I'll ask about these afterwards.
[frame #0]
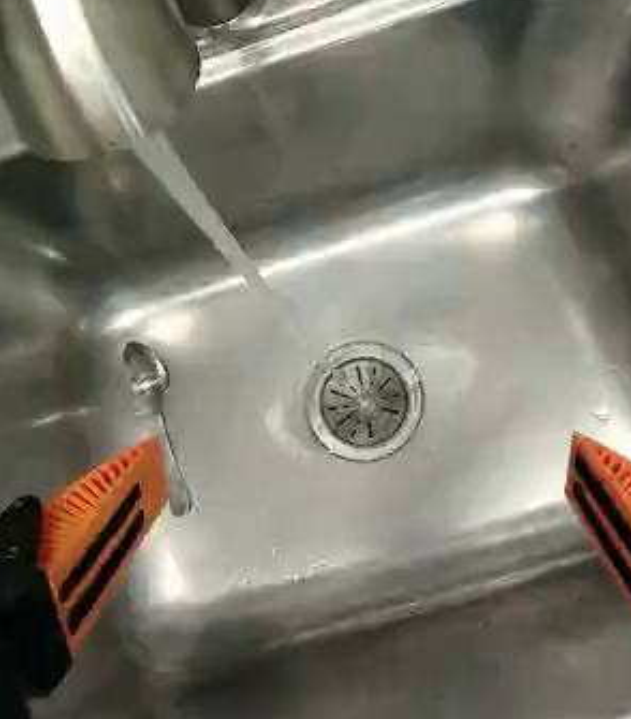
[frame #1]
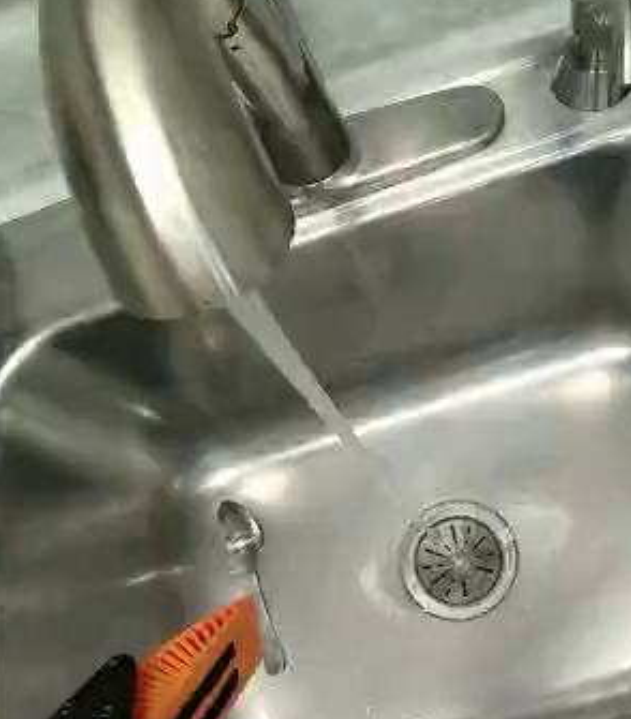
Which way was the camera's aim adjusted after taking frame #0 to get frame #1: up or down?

up

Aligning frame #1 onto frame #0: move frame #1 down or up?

up

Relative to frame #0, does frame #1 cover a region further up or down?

up

